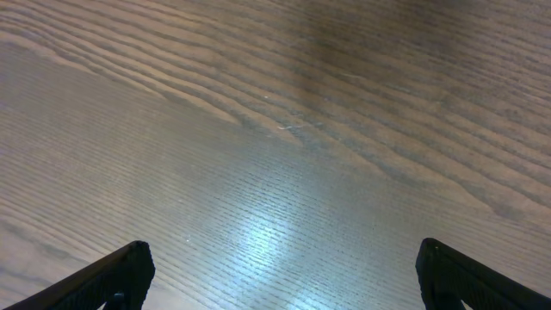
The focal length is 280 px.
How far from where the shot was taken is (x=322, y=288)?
251 millimetres

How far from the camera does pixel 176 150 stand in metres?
0.26

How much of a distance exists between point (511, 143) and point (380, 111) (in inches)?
4.05

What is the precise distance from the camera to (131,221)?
10.97 inches

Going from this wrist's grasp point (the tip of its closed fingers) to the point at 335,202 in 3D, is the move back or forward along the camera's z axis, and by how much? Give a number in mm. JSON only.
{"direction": "forward", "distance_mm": 148}

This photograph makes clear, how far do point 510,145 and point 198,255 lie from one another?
28.3 cm

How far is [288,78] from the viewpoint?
240 mm

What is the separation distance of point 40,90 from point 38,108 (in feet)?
0.06

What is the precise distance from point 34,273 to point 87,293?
1.124 ft

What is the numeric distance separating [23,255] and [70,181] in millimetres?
108

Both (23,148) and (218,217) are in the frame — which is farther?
(23,148)

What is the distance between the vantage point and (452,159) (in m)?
0.22

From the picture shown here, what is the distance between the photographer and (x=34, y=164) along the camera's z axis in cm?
29.3

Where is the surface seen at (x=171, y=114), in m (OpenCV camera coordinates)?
(-0.099, -0.039, 0.261)

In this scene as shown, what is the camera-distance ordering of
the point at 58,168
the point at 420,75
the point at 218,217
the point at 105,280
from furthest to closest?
the point at 58,168, the point at 218,217, the point at 420,75, the point at 105,280

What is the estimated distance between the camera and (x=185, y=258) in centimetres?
27.2

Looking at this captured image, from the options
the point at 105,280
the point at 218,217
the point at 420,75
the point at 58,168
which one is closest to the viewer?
the point at 105,280

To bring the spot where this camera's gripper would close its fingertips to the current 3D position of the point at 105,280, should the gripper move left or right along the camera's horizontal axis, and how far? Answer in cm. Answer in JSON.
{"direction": "left", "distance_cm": 4.3}

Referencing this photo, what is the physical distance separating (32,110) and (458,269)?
1.242ft

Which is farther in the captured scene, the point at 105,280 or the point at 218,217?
the point at 218,217

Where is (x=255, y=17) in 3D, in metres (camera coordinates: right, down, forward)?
(-0.019, -0.119, 0.240)

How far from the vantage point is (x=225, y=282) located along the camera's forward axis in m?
0.27

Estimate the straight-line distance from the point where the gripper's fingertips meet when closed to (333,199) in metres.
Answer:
0.16

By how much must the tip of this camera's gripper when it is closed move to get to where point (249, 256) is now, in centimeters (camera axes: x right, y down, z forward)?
(-2.6, 6.0, 16.5)

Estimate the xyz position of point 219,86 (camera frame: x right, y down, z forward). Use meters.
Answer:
(-0.053, -0.062, 0.251)

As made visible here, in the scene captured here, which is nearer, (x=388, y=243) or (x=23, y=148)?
(x=388, y=243)

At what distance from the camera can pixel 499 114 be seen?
0.707 ft
